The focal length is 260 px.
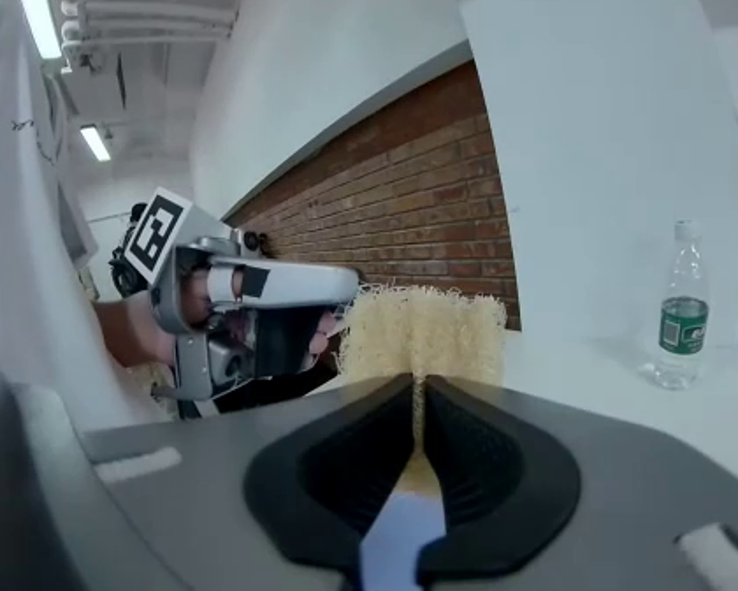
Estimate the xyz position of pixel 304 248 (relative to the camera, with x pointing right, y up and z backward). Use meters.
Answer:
(-0.402, 0.280, -1.641)

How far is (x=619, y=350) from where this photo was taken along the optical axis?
13.35 inches

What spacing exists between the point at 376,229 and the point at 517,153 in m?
0.718

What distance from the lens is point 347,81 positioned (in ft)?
2.335

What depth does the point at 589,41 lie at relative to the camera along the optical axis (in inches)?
7.97

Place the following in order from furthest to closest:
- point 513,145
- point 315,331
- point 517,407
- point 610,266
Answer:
point 513,145 → point 610,266 → point 315,331 → point 517,407

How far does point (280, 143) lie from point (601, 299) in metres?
1.414

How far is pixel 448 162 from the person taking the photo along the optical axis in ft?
2.280

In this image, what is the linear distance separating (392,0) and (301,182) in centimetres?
103.5

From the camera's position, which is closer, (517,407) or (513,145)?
(517,407)

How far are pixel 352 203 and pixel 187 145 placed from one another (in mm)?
4055

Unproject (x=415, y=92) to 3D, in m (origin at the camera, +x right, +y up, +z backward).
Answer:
(0.125, 0.630, -0.668)

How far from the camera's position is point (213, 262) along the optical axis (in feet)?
0.580

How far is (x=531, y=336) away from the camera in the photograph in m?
0.491

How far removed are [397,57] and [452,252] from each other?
610 millimetres

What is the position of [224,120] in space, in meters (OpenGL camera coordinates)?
(-1.300, 1.400, -1.872)

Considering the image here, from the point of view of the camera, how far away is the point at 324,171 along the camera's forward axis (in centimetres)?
120.0

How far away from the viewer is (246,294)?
17.0 centimetres

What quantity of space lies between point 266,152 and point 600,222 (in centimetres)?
155.4

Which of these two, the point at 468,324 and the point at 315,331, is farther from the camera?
the point at 315,331

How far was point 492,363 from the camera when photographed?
11.1 centimetres

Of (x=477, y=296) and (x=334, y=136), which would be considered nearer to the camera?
(x=477, y=296)

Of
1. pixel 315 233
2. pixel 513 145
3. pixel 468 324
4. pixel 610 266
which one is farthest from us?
pixel 315 233
